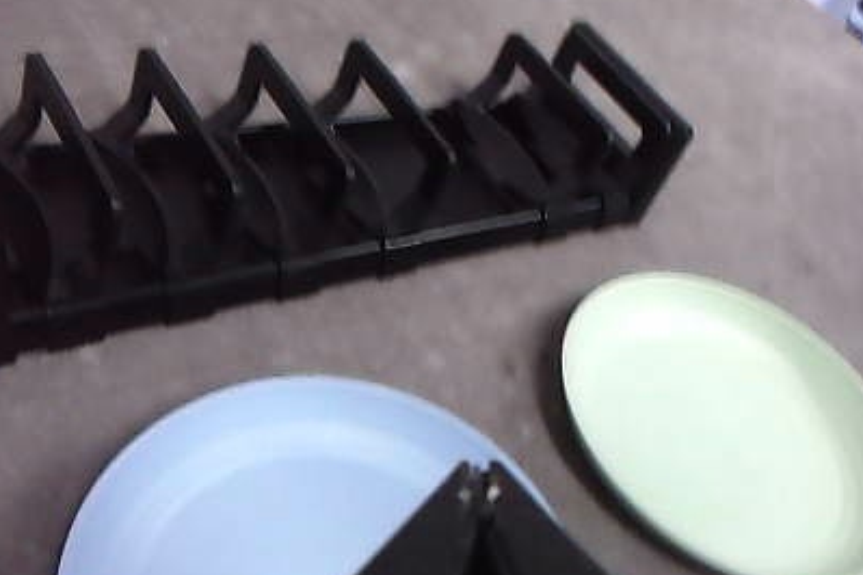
How far do the fingertips need to slide left or right to match up with the pale green plate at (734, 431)? Write numbers in words.
right: fourteen centimetres
what's the forward distance to the pale green plate from the fingertips along the tool axis
Write numbers in words.
thirty-six centimetres
